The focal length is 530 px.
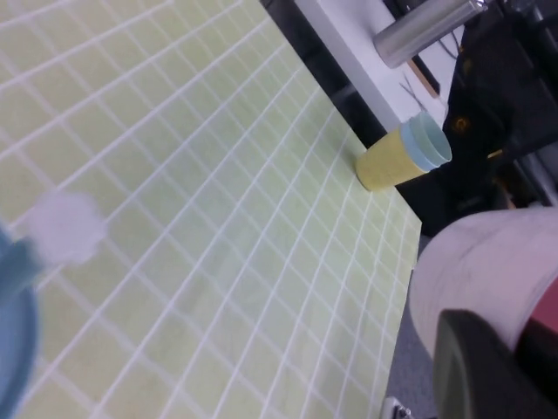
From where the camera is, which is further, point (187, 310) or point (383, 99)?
point (383, 99)

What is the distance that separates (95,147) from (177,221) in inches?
4.06

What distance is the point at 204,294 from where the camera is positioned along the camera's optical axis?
50.4 cm

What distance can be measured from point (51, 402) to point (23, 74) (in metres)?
0.29

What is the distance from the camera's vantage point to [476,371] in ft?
0.29

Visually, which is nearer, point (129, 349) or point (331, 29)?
point (129, 349)

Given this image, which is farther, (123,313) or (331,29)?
(331,29)

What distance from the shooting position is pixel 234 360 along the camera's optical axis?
484 mm

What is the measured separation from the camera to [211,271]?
525 millimetres

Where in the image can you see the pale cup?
(488, 271)

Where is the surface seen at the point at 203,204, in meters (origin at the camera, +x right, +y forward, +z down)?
(-0.082, 0.563, -0.011)

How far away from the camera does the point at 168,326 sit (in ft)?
1.50

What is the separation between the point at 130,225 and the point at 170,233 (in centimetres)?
4.3

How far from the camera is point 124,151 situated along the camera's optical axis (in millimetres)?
518

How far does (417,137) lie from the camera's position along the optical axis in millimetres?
742

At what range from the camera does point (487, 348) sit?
0.09 meters

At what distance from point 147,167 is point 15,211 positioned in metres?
0.15

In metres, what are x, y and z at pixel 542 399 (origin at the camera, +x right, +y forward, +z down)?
(0.039, 0.079, 0.027)
